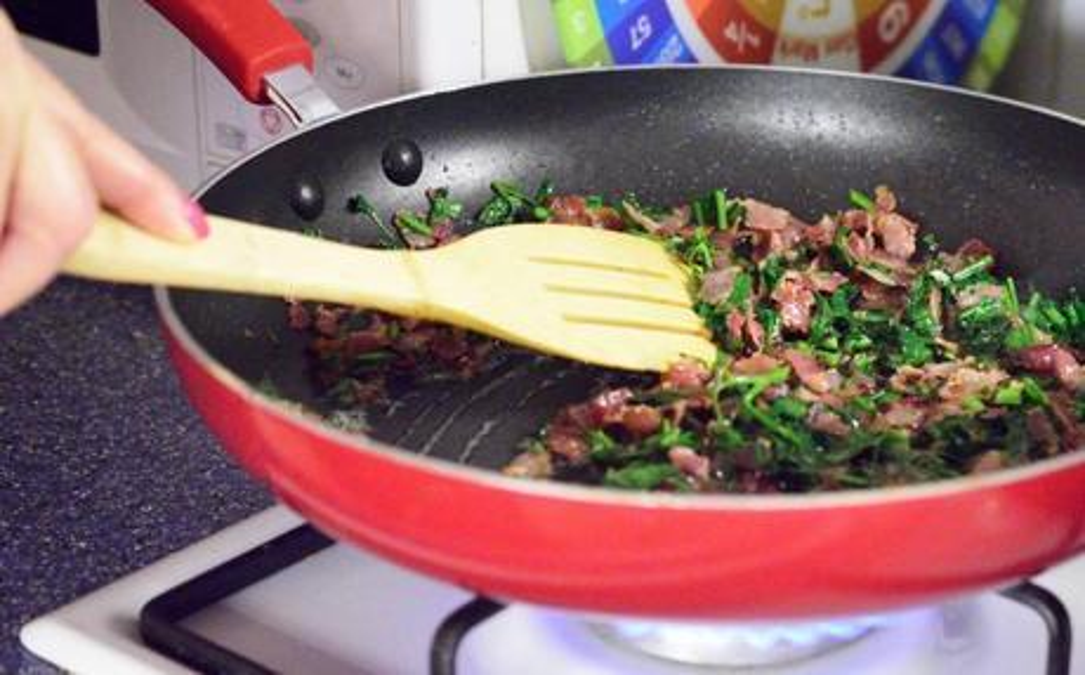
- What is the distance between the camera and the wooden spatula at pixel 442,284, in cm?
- 73.8 cm
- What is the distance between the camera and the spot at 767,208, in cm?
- 87.4 cm
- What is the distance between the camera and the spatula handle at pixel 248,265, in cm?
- 67.6 cm
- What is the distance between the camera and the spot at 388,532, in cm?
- 64.6 cm
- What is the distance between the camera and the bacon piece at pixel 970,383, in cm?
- 79.6 cm
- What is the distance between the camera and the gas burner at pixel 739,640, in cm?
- 71.3 cm
